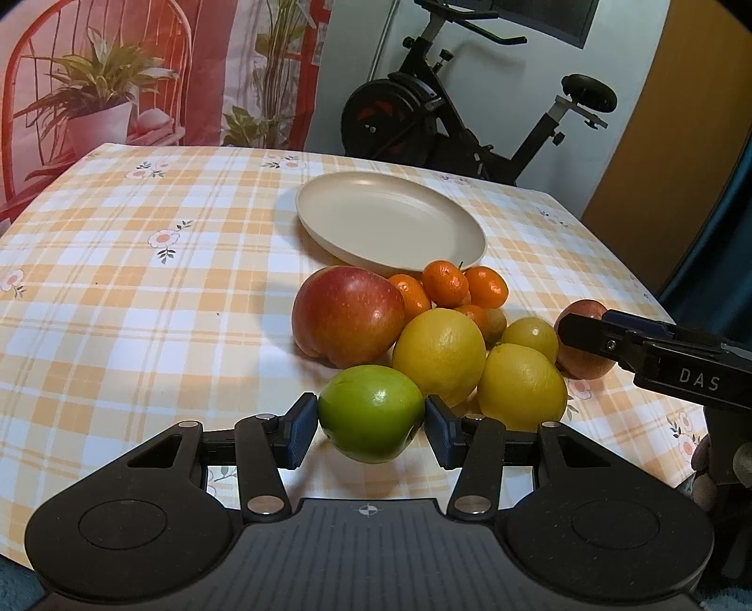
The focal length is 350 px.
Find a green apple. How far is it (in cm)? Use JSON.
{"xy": [372, 411], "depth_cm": 12.9}
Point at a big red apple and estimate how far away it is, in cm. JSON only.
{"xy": [348, 320], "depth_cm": 19.1}
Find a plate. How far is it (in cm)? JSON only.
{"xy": [390, 226], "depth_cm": 36.0}
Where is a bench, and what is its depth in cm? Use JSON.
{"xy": [141, 292], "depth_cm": 23.0}
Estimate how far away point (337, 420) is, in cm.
13.3
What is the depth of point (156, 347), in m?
0.20
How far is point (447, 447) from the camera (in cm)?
10.2
